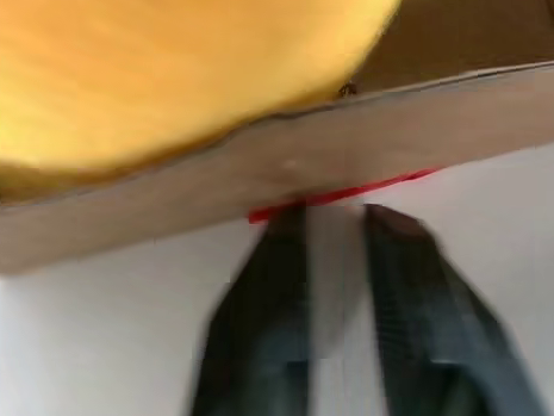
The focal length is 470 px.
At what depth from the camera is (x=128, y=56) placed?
0.057 m

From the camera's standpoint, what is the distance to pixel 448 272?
0.230ft

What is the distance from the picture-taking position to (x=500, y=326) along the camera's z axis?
0.065 meters

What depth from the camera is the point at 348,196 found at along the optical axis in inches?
3.73

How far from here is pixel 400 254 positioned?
0.073m

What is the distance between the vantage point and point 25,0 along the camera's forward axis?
55 millimetres

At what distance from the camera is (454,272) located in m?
0.072

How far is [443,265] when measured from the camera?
71 millimetres

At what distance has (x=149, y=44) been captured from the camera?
0.057 meters
